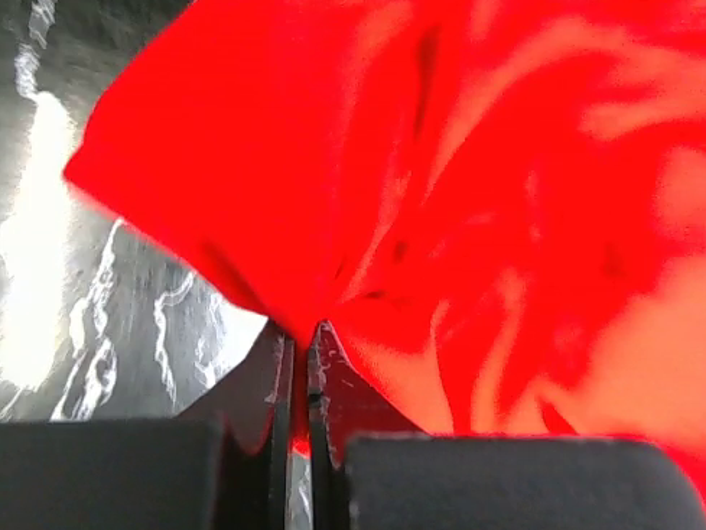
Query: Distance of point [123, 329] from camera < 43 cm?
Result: Yes
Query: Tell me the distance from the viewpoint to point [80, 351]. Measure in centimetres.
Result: 24.3 cm
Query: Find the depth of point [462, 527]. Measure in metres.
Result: 0.037 m
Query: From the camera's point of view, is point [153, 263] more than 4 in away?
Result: Yes
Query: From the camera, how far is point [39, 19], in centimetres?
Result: 20.2 cm
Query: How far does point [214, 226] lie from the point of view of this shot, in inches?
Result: 6.0 in
